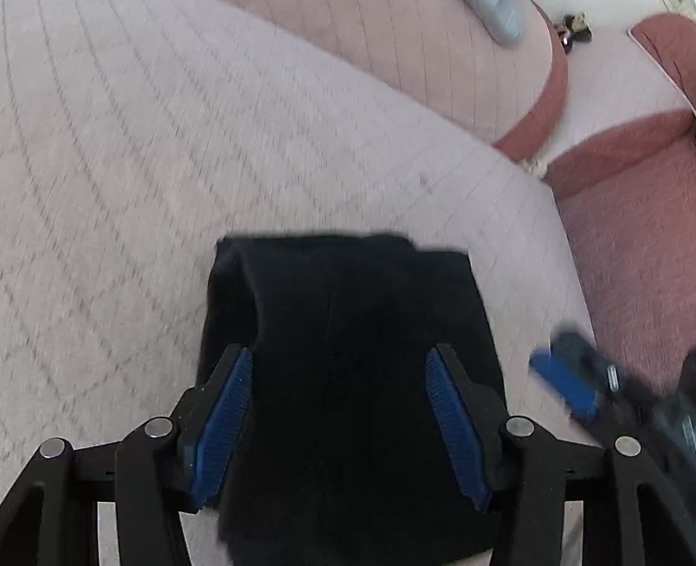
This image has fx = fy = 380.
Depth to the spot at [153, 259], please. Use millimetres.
185

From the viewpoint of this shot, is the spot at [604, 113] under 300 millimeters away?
nope

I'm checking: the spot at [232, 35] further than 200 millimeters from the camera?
yep

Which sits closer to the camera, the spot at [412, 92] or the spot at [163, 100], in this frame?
spot at [163, 100]

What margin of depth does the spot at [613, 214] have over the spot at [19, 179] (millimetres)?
459

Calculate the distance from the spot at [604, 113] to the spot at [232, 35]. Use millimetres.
630

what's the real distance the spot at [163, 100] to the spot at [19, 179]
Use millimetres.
118

